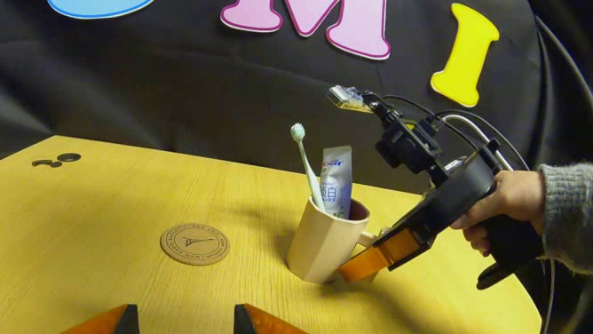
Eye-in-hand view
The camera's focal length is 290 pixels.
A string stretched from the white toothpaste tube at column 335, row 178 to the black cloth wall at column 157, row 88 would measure 42 centimeters.
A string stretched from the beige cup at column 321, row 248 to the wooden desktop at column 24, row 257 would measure 34 centimeters.
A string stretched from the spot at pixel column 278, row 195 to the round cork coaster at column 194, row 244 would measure 24 centimeters.
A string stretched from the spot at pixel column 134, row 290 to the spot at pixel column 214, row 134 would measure 44 centimeters.
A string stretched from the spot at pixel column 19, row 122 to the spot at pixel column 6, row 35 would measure 26 centimeters.
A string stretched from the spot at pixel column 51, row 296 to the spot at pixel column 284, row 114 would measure 54 centimeters.
